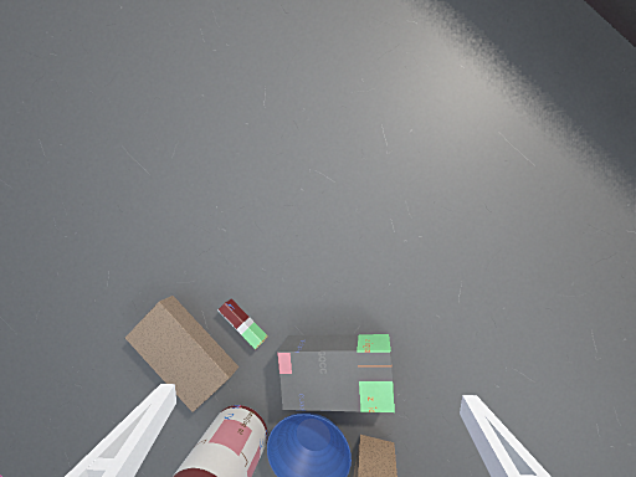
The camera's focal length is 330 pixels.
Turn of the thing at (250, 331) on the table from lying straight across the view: 45 deg
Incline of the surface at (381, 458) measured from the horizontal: 90 deg
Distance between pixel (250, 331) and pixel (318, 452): 6.4 inches
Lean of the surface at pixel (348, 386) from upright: 90 deg
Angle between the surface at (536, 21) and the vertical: 90 deg
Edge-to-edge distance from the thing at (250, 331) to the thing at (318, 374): 0.9 inches
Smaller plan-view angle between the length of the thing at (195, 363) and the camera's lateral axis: 45 deg
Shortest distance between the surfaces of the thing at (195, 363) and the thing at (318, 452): 2.7 inches
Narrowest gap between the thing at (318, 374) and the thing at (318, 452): 0.4 inches
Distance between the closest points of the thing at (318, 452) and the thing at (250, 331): 3.0 inches
